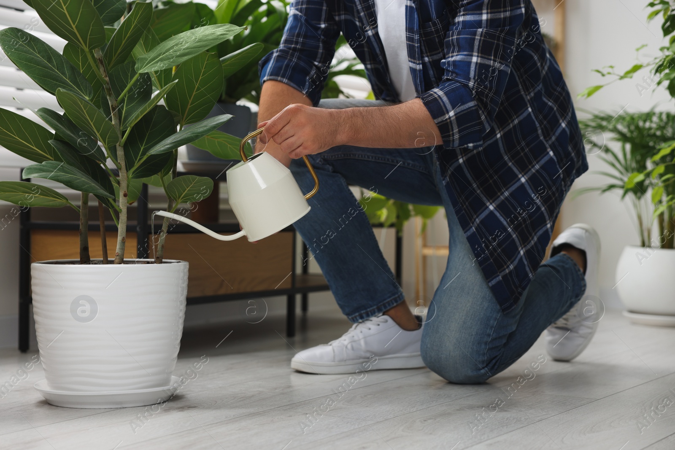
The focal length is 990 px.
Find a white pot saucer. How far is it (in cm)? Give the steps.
Location: (107, 397)
Endpoints: (44, 397), (175, 391)
Apparent size = √((175 − 44)² + (397 − 391)²) = 131 px
True size ≈ 25.5 cm
Distance = focal length × true size ÷ apparent size = 990 × 25.5 ÷ 131 = 192.7 cm
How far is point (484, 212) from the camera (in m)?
2.198
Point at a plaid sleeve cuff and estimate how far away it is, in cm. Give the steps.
Location: (455, 114)
Endpoints: (437, 87), (474, 144)
Apparent size = √((474 − 437)² + (144 − 87)²) = 68 px
True size ≈ 13.7 cm
Distance = focal length × true size ÷ apparent size = 990 × 13.7 ÷ 68 = 199.5 cm
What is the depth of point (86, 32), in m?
1.817
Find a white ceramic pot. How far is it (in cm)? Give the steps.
Location: (108, 323)
Endpoints: (35, 327), (184, 318)
Apparent size = √((184 − 35)² + (327 − 318)²) = 149 px
True size ≈ 28.4 cm
Distance = focal length × true size ÷ apparent size = 990 × 28.4 ÷ 149 = 188.7 cm
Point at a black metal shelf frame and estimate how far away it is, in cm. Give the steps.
Location: (143, 254)
Endpoints: (19, 256), (400, 278)
Apparent size = √((400 − 19)² + (278 − 256)²) = 382 px
True size ≈ 102.9 cm
Distance = focal length × true size ÷ apparent size = 990 × 102.9 ÷ 382 = 266.7 cm
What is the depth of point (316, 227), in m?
2.349
